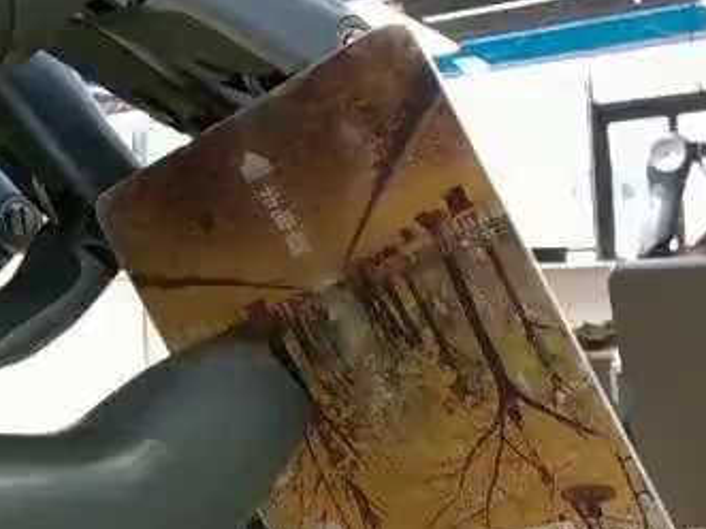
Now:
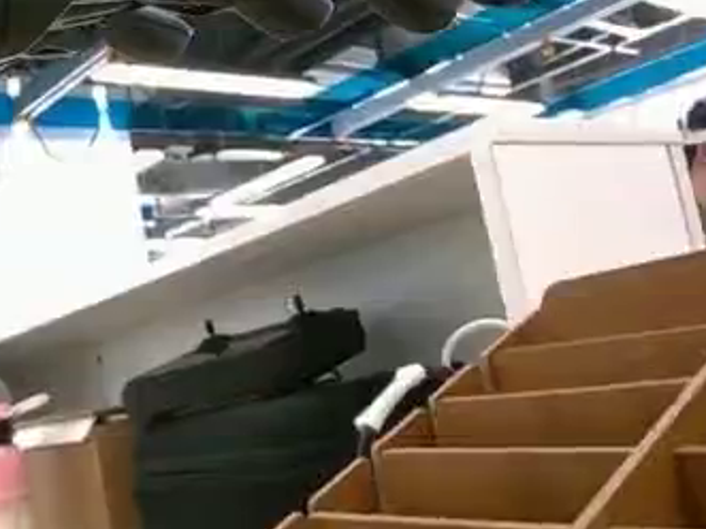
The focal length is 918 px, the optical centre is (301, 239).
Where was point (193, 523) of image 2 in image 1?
out of view
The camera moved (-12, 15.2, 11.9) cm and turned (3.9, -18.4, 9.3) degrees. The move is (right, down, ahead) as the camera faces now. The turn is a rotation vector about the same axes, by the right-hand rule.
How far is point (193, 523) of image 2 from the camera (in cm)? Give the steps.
Same point in image 1: out of view, so can't triangulate
Depth ≈ 70.9 cm
